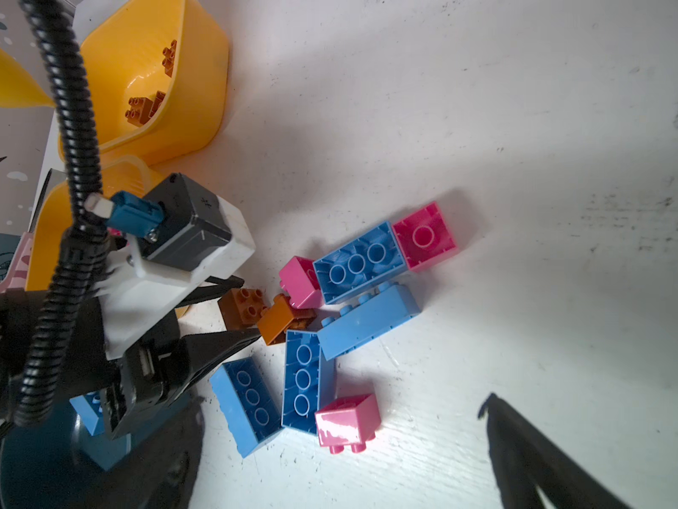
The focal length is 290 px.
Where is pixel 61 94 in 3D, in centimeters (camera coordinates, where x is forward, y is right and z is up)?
(9.1, -8.7, 4.7)

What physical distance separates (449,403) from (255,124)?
0.948 feet

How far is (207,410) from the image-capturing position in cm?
27.8

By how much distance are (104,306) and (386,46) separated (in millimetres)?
261

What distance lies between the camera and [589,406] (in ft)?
0.485

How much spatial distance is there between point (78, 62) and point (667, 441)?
0.914ft

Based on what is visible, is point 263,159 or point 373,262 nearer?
point 373,262

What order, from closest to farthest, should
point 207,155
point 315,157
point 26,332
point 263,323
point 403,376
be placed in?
point 26,332 < point 403,376 < point 263,323 < point 315,157 < point 207,155

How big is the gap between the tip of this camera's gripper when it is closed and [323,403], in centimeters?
11.3

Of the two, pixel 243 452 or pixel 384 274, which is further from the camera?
pixel 243 452

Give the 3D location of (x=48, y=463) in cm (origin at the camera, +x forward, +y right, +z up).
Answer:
(34.7, -34.4, -23.0)

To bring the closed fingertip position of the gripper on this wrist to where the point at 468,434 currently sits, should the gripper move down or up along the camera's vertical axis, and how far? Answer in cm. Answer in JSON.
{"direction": "down", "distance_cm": 5.2}

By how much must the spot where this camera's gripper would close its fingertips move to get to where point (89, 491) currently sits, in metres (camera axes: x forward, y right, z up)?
(-0.033, -0.056, 0.003)

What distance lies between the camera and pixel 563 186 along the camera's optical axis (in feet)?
0.540

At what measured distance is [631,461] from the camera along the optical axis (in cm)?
13.8

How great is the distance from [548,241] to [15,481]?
56.2cm

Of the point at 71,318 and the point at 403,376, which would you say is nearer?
the point at 71,318

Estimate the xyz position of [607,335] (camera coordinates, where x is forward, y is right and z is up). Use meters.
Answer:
(0.148, 0.142, -0.040)

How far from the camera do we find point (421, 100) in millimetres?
213

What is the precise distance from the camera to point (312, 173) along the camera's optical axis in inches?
9.97

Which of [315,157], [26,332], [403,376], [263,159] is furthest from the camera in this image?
[263,159]

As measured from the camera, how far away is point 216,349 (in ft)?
0.629

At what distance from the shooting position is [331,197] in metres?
0.240

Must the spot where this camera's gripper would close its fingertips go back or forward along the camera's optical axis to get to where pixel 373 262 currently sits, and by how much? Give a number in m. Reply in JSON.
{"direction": "forward", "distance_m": 0.097}

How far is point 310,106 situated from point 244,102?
0.091 meters

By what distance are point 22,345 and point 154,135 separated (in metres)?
0.212

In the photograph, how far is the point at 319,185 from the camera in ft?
0.813
